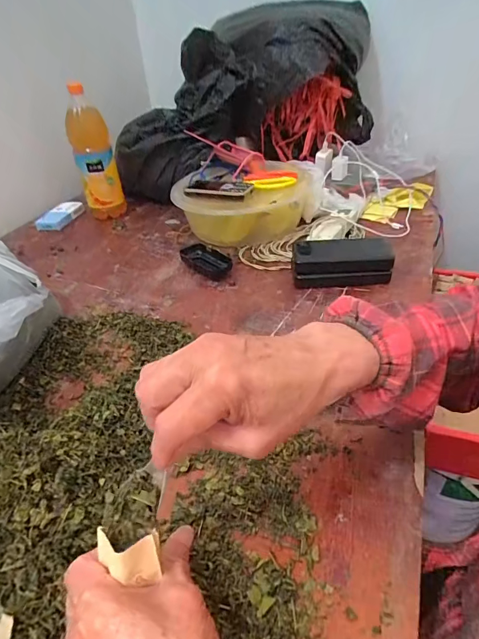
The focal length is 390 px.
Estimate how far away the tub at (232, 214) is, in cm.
83.4
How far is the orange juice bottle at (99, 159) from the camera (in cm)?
90.9
